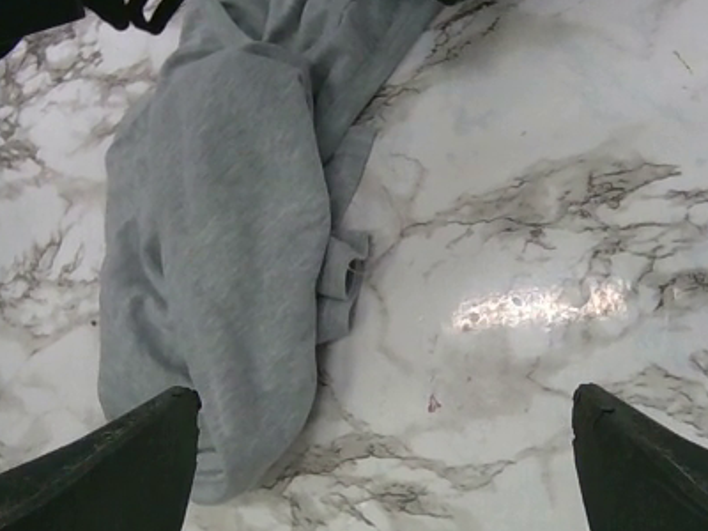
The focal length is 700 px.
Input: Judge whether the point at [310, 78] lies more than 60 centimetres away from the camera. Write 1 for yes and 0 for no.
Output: 0
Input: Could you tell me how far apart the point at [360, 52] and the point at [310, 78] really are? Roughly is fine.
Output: 3 centimetres.
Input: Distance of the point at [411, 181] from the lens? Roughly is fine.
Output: 36 centimetres.
